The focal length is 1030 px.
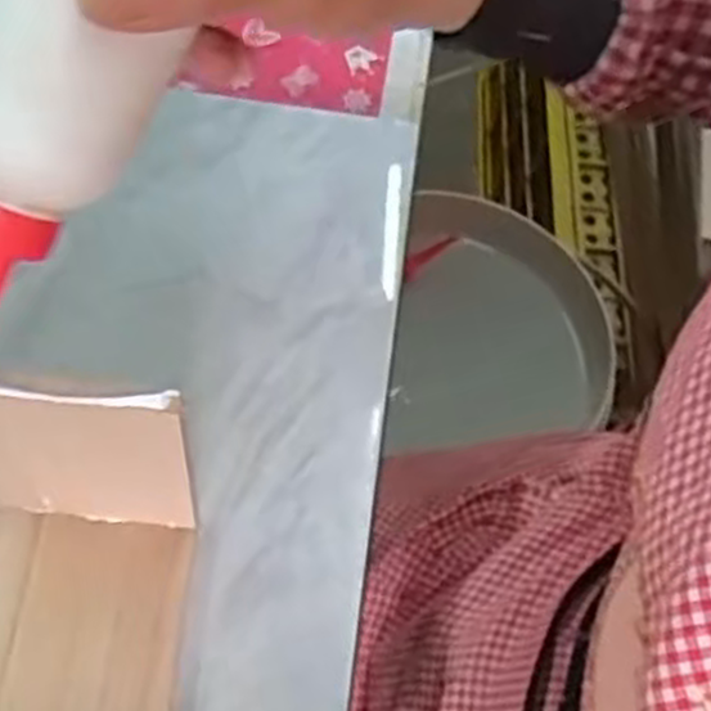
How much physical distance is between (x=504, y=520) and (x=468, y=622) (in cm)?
6.9

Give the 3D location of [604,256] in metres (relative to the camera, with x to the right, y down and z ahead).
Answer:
(0.218, -0.089, 0.931)

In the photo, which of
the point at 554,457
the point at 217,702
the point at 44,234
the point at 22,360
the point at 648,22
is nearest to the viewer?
the point at 44,234

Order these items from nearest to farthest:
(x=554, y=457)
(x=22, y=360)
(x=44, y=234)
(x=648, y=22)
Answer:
(x=44, y=234) < (x=648, y=22) < (x=22, y=360) < (x=554, y=457)

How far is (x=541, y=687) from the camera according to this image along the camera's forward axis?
1.247ft

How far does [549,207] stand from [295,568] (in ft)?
2.298

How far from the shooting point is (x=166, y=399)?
292 millimetres

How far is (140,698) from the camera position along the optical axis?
1.209 feet

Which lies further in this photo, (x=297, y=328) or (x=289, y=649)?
(x=297, y=328)

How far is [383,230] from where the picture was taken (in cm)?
46.0

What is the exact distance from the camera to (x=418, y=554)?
49.3 cm

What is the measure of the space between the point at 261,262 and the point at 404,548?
0.151 m

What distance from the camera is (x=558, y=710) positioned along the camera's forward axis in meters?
0.367

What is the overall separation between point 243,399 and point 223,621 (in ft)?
0.286

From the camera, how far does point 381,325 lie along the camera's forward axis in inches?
17.38

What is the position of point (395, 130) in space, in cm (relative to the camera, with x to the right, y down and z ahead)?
(1.9, -10.6, 48.3)

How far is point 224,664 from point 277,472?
2.86 inches

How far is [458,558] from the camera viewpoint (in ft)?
1.605

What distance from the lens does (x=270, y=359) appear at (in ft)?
1.411

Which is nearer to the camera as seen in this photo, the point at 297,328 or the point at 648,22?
the point at 648,22

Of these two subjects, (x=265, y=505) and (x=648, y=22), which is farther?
(x=265, y=505)

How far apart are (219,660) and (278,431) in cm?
8.9

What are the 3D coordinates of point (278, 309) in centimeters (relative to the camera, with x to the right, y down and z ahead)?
(-3.3, -2.0, 43.9)
